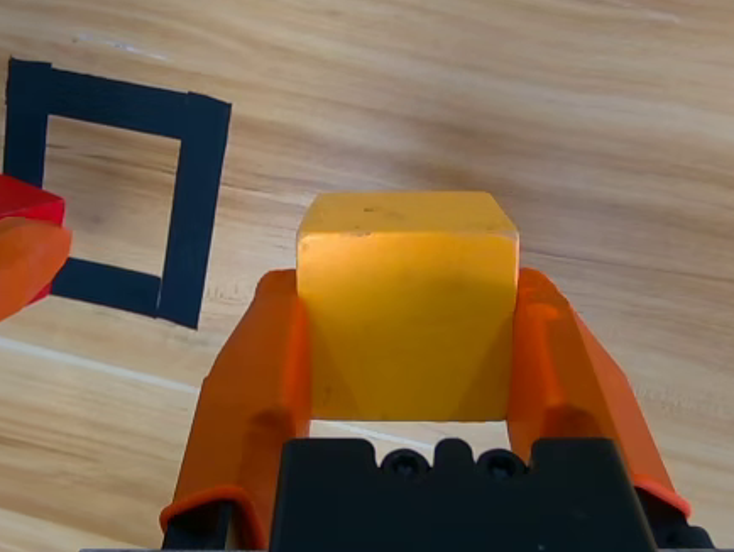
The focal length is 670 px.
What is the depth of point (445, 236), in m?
0.122
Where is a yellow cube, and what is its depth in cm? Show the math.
Location: (405, 273)
Edge pixels: (305, 306), (513, 306)
Size in the image = 513 - 305 = 208 px
True size: about 3.9 cm
Distance from the camera = focal length * true size / size in the image = 670 * 3.9 / 208 = 12.6 cm
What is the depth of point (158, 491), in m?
0.320
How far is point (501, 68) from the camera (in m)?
0.262
